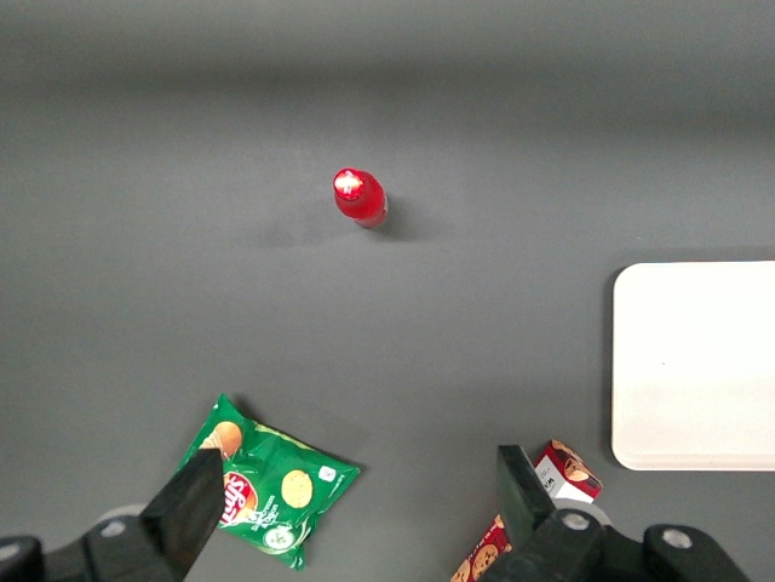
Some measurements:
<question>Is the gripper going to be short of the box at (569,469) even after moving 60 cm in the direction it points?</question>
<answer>No.</answer>
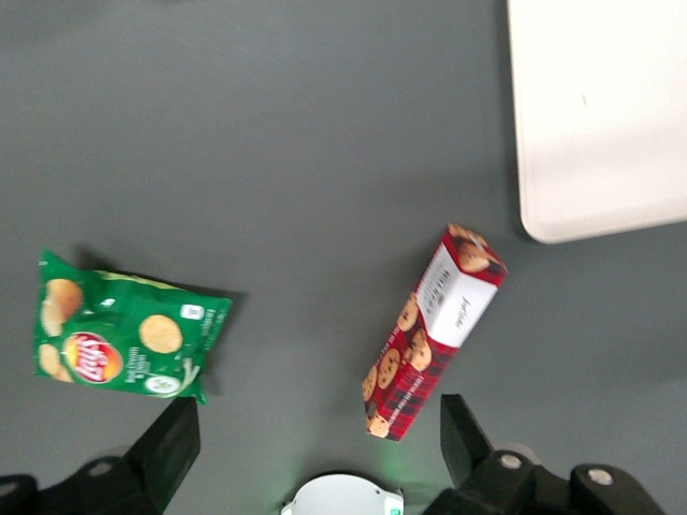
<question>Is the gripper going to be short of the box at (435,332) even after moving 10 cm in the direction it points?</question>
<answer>Yes.</answer>
